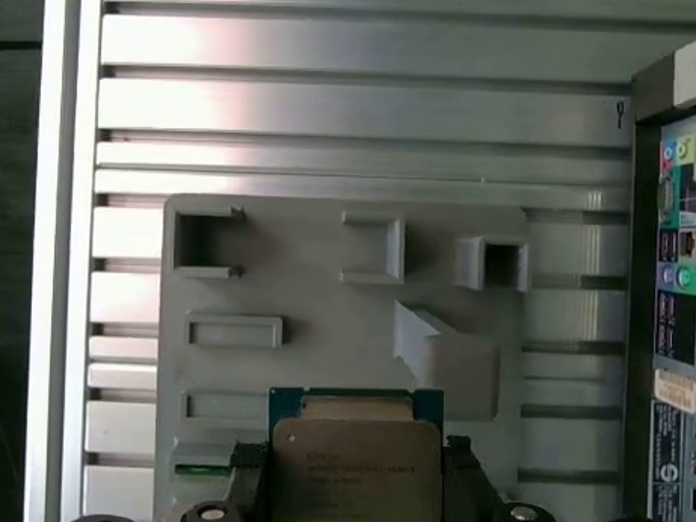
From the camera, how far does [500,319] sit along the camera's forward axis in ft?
1.20

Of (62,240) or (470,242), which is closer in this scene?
(470,242)

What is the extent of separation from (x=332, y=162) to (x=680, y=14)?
23.4cm

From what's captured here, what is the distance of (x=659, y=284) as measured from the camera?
13.95 inches

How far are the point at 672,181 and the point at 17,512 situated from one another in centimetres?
134.2

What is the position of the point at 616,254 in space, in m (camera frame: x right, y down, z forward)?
(0.164, -0.005, 0.374)

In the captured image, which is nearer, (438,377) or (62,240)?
(438,377)

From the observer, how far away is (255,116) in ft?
1.19

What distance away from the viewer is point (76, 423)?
1.193 ft

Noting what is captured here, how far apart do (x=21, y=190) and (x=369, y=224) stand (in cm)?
110.4

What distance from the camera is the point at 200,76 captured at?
361 millimetres

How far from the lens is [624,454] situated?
36.3cm

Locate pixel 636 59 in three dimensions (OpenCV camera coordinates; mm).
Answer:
(178, -125, 370)

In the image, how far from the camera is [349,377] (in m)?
0.36

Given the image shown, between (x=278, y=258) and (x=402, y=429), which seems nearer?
(x=402, y=429)

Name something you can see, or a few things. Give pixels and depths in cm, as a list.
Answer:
- slatted aluminium worktop [367, 106]: 36.5 cm
- grey moulded fixture plate [293, 258]: 35.9 cm
- cpu [355, 482]: 15.3 cm

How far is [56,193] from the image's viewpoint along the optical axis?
1.172ft

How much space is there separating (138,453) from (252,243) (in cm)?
14.7
